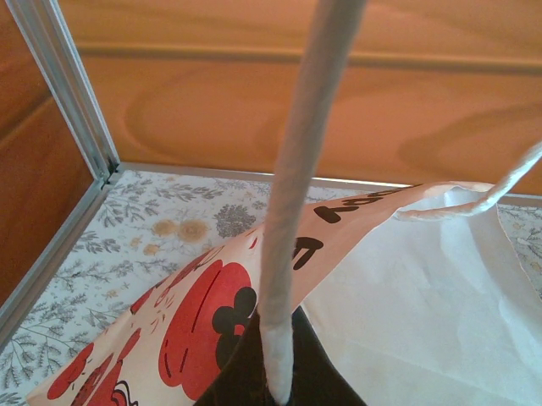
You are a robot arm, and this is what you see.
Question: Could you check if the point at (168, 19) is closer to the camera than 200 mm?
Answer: nope

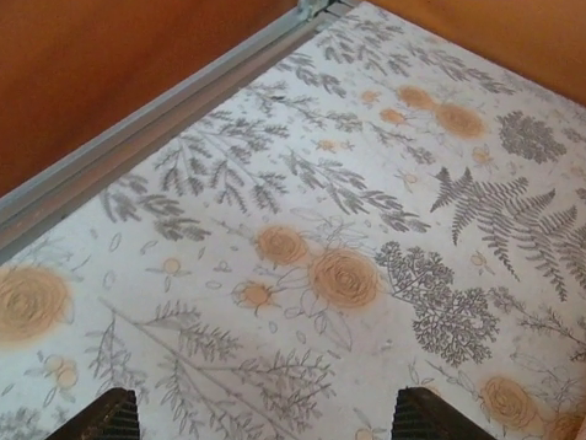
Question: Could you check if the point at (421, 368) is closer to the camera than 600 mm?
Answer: yep

